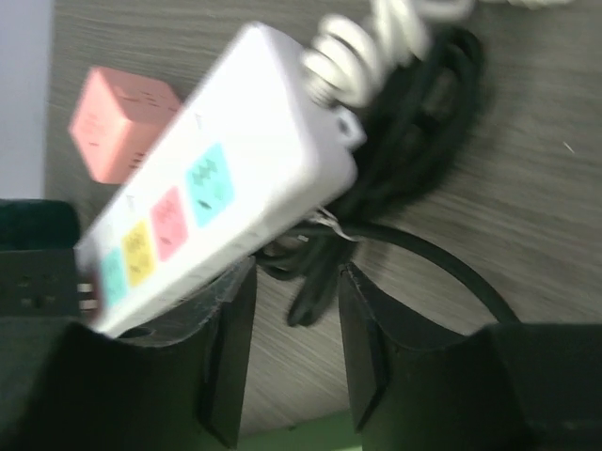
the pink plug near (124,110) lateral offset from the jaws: 11 cm to the left
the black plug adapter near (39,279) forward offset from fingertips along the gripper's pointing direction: 4 cm
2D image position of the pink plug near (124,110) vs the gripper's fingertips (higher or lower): higher
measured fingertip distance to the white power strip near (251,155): 5 cm
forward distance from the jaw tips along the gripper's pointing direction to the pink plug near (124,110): 13 cm
